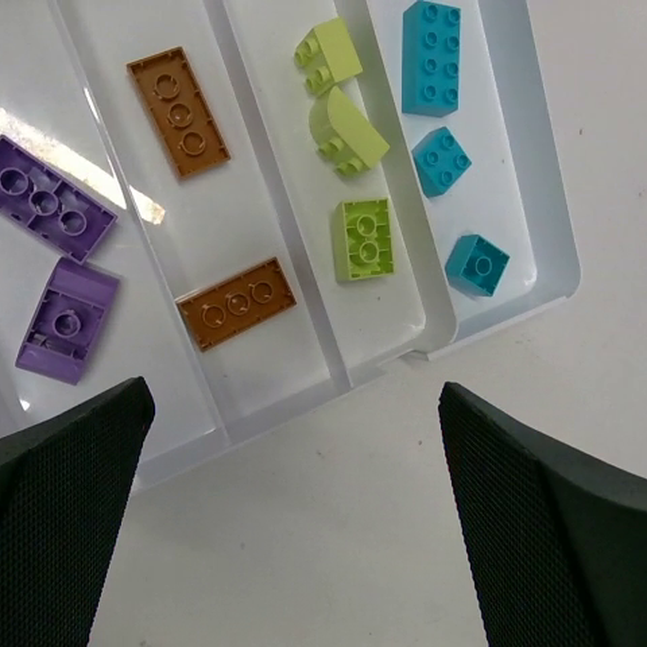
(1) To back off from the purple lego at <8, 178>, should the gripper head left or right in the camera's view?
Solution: right
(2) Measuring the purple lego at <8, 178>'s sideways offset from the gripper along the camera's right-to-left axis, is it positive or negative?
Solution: positive
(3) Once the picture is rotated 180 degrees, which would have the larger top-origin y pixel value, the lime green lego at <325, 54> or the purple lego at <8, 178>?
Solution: the lime green lego
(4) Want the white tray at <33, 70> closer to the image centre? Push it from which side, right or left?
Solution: left
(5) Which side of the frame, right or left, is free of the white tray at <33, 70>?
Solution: right
